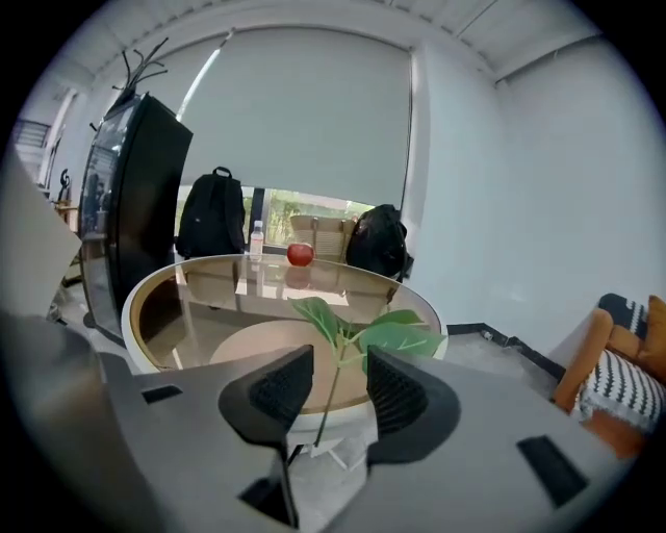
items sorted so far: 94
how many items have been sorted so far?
94 items have been sorted so far.

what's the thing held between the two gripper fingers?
a green leafy sprig

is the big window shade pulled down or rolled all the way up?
mostly pulled down

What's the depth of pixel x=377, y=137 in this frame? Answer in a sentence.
It's 85 centimeters away.

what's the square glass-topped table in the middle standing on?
the table is actually round, and it's standing on a grey floor.

